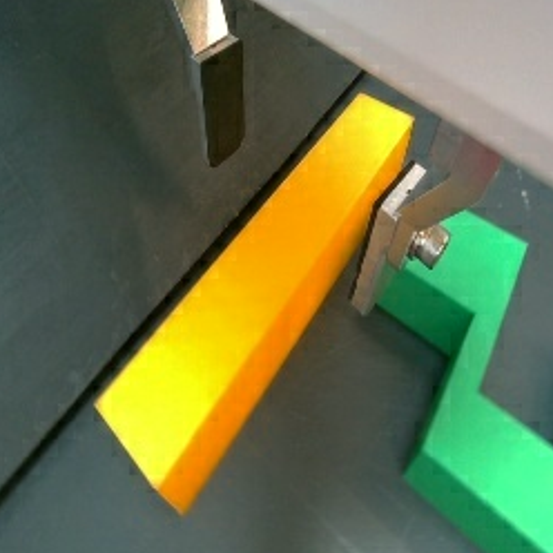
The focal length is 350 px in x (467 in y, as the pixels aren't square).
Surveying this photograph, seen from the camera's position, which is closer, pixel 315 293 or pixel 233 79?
pixel 233 79

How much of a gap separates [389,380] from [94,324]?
145mm

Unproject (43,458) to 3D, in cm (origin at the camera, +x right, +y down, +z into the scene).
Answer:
(-10.9, 6.4, 15.7)

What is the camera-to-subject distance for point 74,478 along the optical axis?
153 millimetres

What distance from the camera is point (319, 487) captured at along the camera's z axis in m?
0.15

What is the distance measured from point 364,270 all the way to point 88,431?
0.14 meters

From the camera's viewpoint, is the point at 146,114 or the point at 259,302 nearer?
the point at 259,302

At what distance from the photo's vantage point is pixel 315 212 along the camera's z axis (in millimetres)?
175

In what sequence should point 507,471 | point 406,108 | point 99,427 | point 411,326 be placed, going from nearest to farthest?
point 507,471 < point 99,427 < point 411,326 < point 406,108

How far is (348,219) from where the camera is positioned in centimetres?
17.8

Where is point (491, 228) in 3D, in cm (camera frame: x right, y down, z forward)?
(10.7, -1.8, 17.7)

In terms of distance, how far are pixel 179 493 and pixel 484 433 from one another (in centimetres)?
11.6

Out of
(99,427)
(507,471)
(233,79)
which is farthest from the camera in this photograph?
(99,427)

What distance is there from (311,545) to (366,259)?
0.09 m

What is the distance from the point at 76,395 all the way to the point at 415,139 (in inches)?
9.89

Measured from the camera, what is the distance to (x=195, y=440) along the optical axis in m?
0.13

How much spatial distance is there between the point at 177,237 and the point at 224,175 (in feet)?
0.14

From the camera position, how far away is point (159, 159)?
0.19 metres

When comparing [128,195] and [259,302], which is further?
[128,195]

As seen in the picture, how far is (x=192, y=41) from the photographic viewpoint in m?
0.13

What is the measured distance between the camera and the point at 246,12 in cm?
22.6

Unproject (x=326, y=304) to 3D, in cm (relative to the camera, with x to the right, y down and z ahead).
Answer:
(2.8, 1.2, 19.4)

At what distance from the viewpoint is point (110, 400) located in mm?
131
